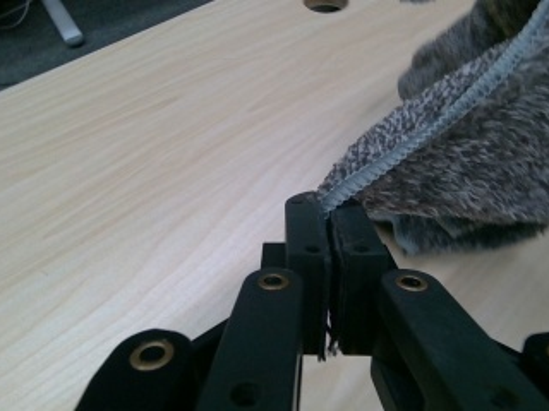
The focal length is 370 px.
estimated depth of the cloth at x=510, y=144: 113 mm
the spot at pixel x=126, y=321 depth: 223 mm
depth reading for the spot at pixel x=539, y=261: 228 mm
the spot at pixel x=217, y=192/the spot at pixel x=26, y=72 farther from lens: The spot at pixel x=26, y=72
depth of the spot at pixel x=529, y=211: 125 mm
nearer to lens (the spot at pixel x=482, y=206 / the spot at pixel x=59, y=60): The spot at pixel x=482, y=206
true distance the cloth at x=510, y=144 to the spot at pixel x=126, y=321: 214 mm
